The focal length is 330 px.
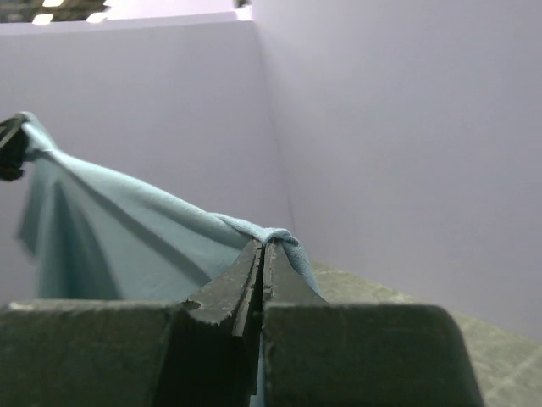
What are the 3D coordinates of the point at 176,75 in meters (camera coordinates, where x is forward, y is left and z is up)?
(1.005, 0.307, 0.384)

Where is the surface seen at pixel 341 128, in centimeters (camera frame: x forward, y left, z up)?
(97.7, -18.8, 21.5)

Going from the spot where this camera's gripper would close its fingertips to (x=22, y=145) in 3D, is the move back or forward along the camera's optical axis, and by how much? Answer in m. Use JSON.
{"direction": "forward", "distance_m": 0.349}

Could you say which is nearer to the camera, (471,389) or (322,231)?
(471,389)

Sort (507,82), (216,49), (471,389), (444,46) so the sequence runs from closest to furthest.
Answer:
(471,389), (507,82), (444,46), (216,49)

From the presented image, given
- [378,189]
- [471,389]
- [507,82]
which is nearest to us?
[471,389]

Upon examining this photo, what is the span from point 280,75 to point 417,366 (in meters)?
1.131

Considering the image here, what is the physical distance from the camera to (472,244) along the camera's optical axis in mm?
813

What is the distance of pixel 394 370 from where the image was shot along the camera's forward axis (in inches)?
1.16

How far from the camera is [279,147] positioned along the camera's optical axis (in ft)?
4.002

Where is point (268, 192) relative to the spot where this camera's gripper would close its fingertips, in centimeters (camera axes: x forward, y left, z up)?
(108.2, 3.0, 5.5)

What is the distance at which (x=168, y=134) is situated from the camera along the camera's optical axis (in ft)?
3.356

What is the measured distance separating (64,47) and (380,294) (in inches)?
44.84

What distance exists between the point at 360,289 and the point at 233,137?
0.650 meters

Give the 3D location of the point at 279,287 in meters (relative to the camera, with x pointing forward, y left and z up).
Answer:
(0.086, 0.000, -0.022)

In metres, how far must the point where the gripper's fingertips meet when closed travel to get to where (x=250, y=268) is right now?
0.048

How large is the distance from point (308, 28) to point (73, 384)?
1038 mm

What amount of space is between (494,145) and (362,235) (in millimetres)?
477

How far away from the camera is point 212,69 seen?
1.050 m

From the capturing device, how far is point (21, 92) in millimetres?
850

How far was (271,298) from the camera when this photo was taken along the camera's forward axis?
3.14 inches

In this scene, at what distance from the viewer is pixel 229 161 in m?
1.128

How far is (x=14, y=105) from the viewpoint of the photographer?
84.3 centimetres

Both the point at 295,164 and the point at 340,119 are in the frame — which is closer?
the point at 340,119

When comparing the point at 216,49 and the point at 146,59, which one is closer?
the point at 146,59

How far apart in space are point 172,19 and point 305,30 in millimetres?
390

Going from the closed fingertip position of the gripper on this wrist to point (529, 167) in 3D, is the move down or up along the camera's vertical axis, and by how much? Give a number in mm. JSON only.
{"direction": "up", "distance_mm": 88}
